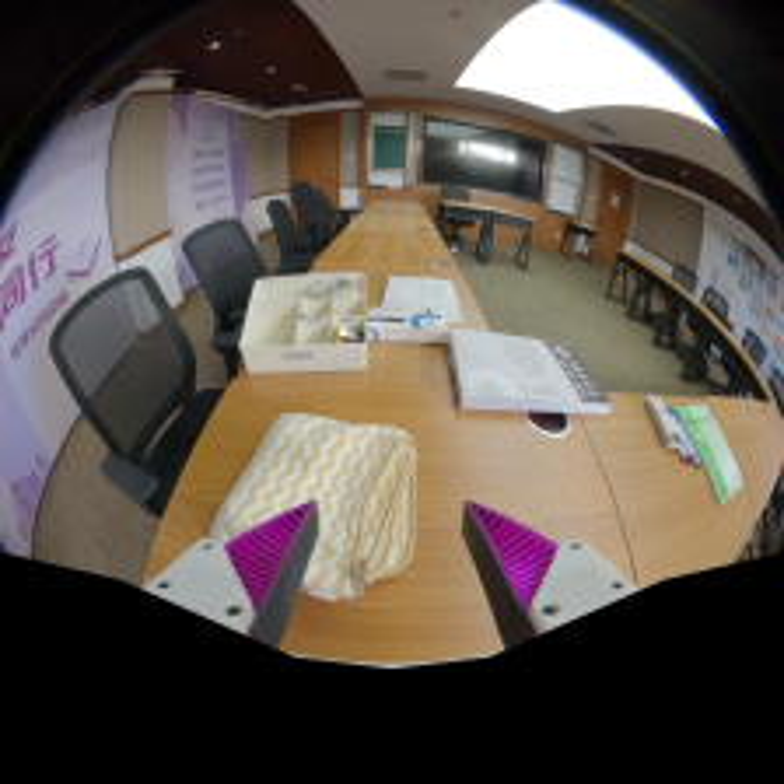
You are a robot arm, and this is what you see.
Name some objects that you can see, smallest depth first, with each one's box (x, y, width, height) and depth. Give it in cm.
1. yellow and white cloth: [210, 413, 206, 185]; 30.8 cm
2. white book: [452, 329, 160, 84]; 48.4 cm
3. white organizer box: [238, 273, 130, 101]; 52.7 cm
4. white paper: [382, 276, 80, 50]; 76.3 cm
5. black office chair: [182, 220, 126, 158]; 106.5 cm
6. black office chair: [266, 200, 52, 73]; 172.9 cm
7. black office chair: [290, 182, 46, 66]; 210.3 cm
8. black office chair: [315, 189, 45, 45]; 255.6 cm
9. black office chair: [441, 186, 35, 62]; 370.8 cm
10. wooden door: [290, 112, 50, 94]; 371.2 cm
11. large black screen: [420, 119, 126, 84]; 393.4 cm
12. wooden door: [592, 161, 42, 105]; 431.6 cm

